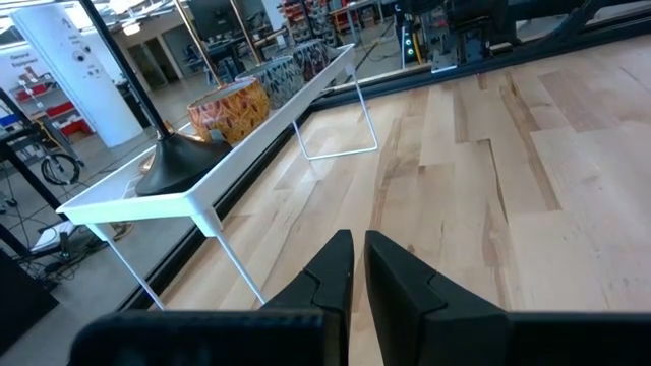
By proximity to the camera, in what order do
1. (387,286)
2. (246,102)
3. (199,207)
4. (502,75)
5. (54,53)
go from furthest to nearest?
(54,53)
(502,75)
(246,102)
(199,207)
(387,286)

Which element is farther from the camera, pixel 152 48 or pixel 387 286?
pixel 152 48

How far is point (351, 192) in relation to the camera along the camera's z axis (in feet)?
1.453

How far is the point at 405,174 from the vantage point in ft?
1.424

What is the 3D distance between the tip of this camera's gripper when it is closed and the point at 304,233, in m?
0.293

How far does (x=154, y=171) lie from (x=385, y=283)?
0.597 feet

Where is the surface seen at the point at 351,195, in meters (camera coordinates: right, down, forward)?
(0.031, 0.013, 0.435)

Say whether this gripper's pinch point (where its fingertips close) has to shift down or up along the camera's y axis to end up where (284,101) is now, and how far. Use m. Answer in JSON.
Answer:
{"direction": "up", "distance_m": 0.098}

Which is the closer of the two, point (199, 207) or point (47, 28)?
point (199, 207)

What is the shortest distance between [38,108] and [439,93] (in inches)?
166.52

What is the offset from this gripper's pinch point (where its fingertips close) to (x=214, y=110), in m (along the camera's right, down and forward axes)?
(-0.095, -0.076, 0.137)

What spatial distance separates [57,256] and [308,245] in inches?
108.83

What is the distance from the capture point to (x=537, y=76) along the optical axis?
0.562 metres

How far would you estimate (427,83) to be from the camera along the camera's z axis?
702 mm

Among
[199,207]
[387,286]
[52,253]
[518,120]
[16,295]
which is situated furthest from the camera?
[52,253]

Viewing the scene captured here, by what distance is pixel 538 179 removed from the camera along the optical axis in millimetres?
335

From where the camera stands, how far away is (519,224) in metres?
0.292

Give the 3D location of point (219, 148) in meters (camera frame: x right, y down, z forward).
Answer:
(-0.076, -0.025, 0.229)

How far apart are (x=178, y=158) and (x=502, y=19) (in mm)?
753

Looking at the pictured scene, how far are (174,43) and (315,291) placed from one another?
14.817 feet

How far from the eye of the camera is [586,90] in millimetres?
467

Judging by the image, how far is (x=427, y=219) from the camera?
0.340m

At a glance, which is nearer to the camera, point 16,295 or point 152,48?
point 16,295

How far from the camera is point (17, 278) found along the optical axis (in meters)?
1.752

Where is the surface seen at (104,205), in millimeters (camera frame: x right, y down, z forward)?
(-136, 12, 199)

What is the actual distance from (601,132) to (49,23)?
420.1cm

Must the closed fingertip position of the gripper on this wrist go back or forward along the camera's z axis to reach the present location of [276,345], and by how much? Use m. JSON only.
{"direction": "back", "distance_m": 0.074}
